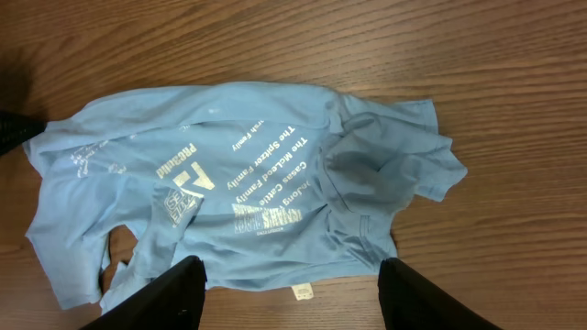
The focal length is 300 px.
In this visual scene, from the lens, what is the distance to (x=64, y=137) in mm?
383

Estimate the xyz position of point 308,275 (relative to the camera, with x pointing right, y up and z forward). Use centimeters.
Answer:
(2.3, -14.3, 37.9)

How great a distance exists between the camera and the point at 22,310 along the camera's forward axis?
0.507m

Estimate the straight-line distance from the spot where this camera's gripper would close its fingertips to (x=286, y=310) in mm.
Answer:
351

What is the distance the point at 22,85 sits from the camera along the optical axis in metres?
0.415

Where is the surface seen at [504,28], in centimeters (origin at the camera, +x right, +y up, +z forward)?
(21.2, 13.3, 29.1)

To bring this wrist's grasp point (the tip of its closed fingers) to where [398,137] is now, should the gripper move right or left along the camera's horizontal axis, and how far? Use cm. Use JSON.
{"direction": "right", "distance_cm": 11.7}

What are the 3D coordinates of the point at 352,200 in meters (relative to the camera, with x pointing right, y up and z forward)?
(0.065, -0.039, 0.314)

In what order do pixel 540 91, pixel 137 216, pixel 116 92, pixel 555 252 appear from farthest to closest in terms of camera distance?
pixel 137 216, pixel 116 92, pixel 555 252, pixel 540 91

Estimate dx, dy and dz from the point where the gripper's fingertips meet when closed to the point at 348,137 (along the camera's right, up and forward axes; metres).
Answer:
(0.063, 0.063, 0.235)

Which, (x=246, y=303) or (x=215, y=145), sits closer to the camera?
(x=215, y=145)

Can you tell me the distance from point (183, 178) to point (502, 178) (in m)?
0.367

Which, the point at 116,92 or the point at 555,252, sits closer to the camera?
the point at 555,252

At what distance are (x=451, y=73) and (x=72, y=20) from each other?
465mm

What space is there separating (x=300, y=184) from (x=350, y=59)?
6.10 inches

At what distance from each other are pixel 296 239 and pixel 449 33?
285 mm

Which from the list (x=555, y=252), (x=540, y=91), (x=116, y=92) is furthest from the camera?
(x=116, y=92)

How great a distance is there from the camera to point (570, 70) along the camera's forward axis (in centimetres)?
28.8

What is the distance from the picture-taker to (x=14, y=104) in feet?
1.393

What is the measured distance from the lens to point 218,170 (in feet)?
1.240

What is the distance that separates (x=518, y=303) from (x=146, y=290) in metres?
0.424

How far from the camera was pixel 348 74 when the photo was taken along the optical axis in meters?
0.329

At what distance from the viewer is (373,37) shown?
31.6 centimetres

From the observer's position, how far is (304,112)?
346 mm

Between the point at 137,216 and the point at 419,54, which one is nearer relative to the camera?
the point at 419,54

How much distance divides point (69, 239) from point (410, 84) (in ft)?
1.731

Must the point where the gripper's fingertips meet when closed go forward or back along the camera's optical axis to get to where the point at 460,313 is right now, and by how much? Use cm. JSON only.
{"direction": "back", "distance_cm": 3.6}
